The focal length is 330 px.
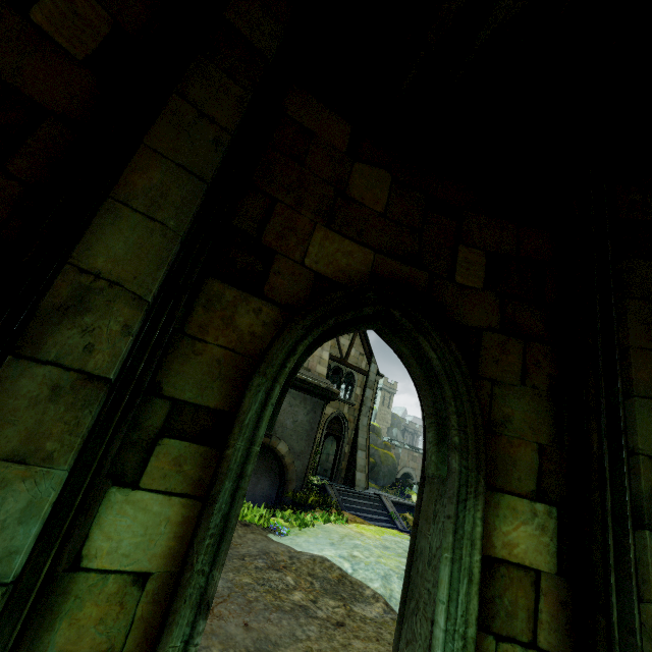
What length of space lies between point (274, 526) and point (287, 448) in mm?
3224

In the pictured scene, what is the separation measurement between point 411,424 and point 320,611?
65.7 metres

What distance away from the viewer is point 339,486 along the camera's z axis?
1794 centimetres

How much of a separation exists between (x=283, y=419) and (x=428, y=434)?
11.3 metres

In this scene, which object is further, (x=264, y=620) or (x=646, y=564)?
(x=264, y=620)

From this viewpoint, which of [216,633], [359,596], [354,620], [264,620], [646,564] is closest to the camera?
[646,564]

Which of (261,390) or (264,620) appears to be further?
(264,620)

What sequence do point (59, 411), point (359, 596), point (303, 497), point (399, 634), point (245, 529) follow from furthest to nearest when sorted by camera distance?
point (303, 497), point (245, 529), point (359, 596), point (399, 634), point (59, 411)

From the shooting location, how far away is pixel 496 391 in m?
2.53

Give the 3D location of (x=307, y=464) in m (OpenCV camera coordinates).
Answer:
(-0.78, 5.73, 13.53)

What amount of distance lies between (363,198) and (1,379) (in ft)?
8.56

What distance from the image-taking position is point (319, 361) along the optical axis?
50.0ft

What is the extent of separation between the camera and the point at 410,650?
228 cm

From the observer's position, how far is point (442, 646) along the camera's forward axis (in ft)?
6.46

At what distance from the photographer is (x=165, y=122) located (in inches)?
66.4

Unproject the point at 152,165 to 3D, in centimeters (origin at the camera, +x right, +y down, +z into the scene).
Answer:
(-86, -80, 162)

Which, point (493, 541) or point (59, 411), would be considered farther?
point (493, 541)

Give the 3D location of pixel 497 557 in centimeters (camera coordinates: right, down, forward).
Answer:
(113, 152, 214)

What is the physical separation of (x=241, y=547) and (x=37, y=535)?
26.5 feet

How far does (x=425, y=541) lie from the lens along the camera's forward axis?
2.49 meters

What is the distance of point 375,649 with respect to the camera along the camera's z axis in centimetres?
510

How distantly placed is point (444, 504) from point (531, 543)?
22.2 inches

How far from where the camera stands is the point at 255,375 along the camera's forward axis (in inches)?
81.0
